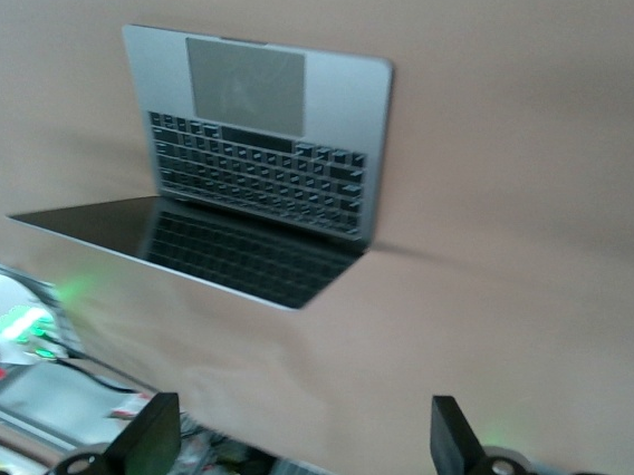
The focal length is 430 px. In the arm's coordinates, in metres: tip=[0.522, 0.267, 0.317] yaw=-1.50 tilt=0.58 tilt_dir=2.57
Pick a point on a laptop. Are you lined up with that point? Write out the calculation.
Laptop: at (263, 134)
Spot straight below the gripper: (441, 141)
Offset right in the picture ≈ -0.189 m
Offset up in the picture ≈ -0.010 m
Picture right, in the arm's axes = (cos(yaw), sin(yaw)) = (cos(-1.50), sin(-1.50)) = (0.071, -0.997)
Picture up, in the arm's axes = (-sin(yaw), cos(yaw)) = (0.997, 0.071)
Move = offset right · picture right + offset up · picture up = -0.189 · (0.071, -0.997) + (-0.010) · (0.997, 0.071) = (-0.023, 0.188) m
Target = tip + move = (0.522, 0.267) + (-0.023, 0.188) = (0.499, 0.455) m
Distance to move = √((-0.023)² + 0.188²) = 0.189 m
Lined up (within 0.02 m)? 0.189 ≥ 0.02, so no
